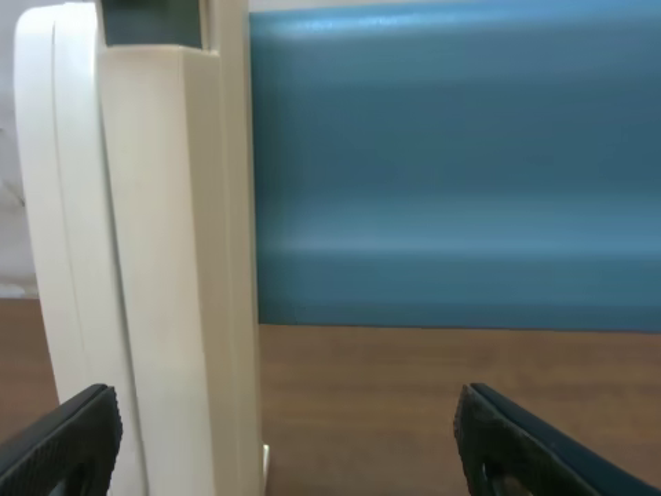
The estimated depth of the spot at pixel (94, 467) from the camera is 9.1 cm.
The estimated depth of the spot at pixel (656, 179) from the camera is 11.1 cm.
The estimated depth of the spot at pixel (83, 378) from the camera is 11.2 cm.
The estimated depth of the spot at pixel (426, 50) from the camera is 10.0 cm.
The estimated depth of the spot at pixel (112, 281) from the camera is 10.4 cm.
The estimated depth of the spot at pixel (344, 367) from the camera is 38.6 cm.
